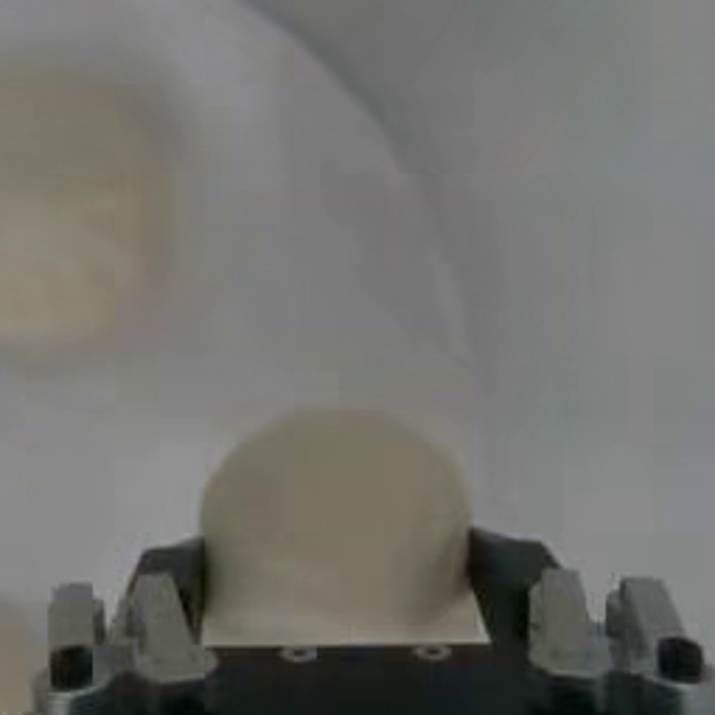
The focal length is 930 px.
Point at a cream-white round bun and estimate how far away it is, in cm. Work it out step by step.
Pixel: (23, 186)
Endpoints: (25, 65), (25, 346)
Span in pixels = 346 - 65 = 281 px
True span ~ 7.8 cm
Distance = focal length * true span / span in pixels = 930 * 7.8 / 281 = 25.8 cm
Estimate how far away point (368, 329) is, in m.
0.284
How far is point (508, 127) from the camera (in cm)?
31.2
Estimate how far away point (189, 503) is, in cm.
28.1
